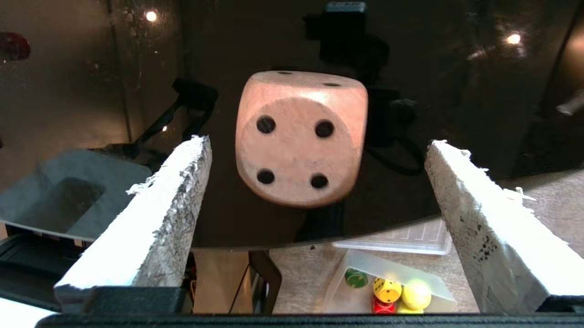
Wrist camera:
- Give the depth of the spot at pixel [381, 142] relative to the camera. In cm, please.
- 15.8cm.
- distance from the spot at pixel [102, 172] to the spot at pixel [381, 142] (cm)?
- 17.4cm.
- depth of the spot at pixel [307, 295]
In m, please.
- 0.763m.
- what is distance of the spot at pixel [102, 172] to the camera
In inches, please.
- 7.4in.
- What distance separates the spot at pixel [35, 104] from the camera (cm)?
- 17.7cm.
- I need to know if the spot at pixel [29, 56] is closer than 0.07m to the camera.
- Nope.
